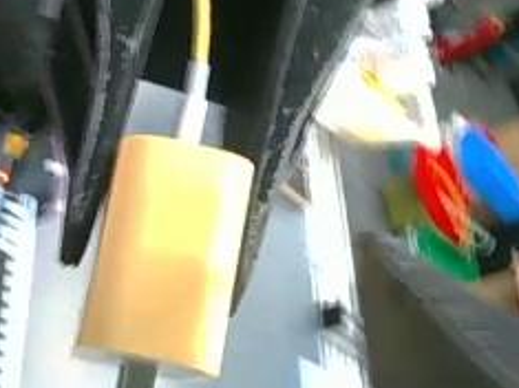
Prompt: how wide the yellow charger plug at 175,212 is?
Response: 28 millimeters

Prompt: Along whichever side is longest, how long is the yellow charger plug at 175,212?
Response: 42 millimeters

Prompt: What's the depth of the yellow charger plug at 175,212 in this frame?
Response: 163 millimeters

